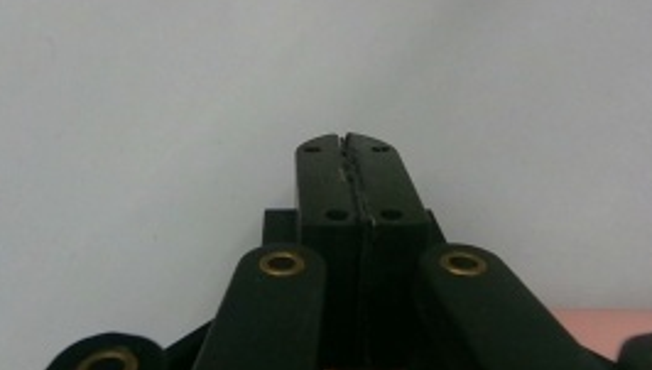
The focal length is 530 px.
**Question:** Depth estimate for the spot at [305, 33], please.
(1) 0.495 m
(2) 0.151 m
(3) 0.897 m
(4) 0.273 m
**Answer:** 2

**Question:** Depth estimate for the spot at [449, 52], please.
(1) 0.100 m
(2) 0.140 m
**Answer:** 2

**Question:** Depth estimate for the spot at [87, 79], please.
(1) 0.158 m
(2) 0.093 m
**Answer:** 1

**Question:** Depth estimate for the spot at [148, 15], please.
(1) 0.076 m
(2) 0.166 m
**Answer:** 2

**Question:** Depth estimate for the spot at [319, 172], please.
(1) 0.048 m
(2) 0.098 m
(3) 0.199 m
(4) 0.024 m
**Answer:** 2

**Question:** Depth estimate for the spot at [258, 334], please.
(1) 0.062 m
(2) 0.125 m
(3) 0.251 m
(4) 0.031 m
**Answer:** 1

